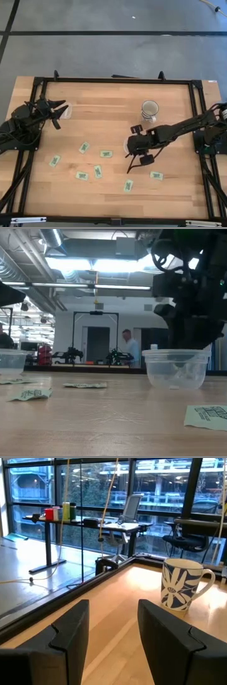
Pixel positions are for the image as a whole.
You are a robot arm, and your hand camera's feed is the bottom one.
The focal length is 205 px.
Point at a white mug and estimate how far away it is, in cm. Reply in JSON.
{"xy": [179, 585], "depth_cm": 45.1}
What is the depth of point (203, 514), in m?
1.072
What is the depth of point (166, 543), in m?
3.178
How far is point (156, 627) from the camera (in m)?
0.080
